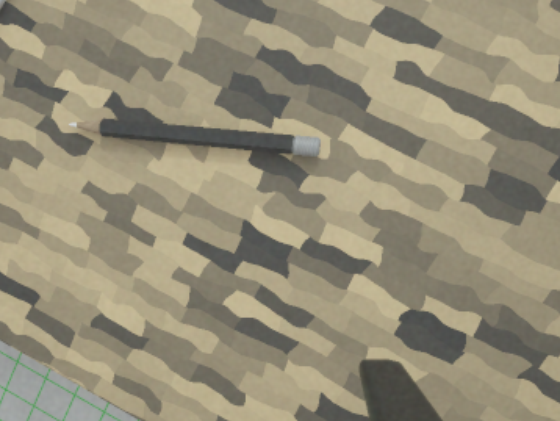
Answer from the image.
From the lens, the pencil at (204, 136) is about 26.3cm away.
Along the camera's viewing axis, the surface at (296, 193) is 26.9cm out.
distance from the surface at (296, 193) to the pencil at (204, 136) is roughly 4.7cm
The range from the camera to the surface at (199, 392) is 28.4cm.
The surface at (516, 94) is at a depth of 25.7cm.
